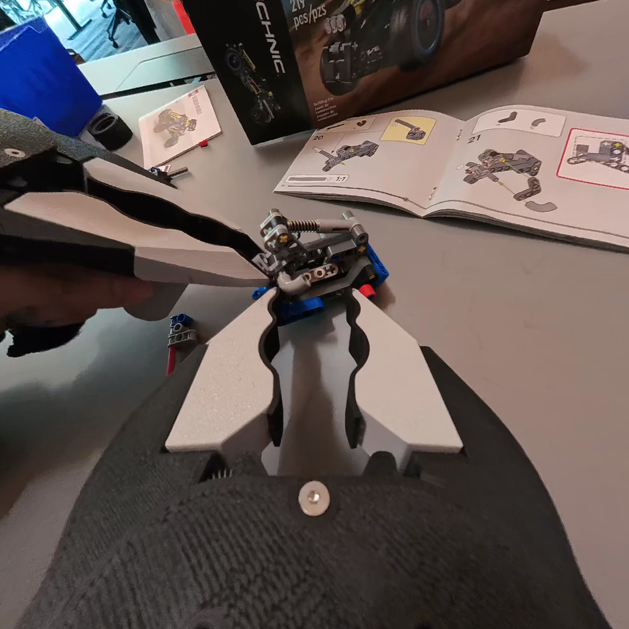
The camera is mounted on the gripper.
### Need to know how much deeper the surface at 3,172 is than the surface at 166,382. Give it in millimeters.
23 millimeters

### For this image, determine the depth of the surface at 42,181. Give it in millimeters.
120 millimeters

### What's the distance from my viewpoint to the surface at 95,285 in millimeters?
116 millimeters

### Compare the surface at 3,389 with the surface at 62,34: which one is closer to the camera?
the surface at 3,389

